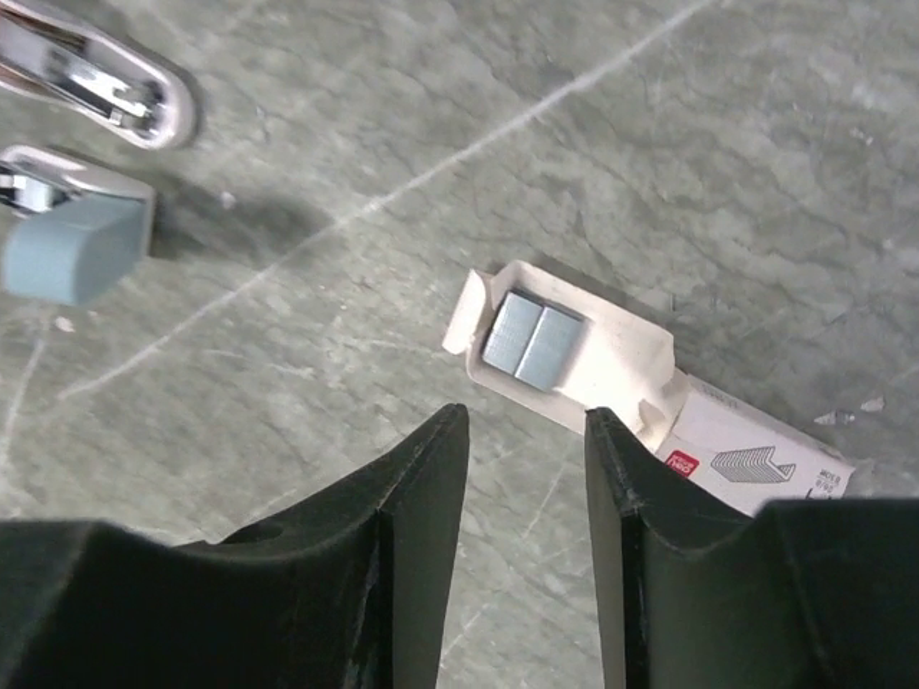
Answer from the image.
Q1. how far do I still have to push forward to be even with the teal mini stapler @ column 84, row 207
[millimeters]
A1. 66 millimeters

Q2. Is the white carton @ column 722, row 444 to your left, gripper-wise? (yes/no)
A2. no

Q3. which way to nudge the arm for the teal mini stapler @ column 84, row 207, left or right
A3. left

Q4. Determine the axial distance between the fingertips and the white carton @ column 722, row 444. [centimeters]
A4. 1.2 centimeters

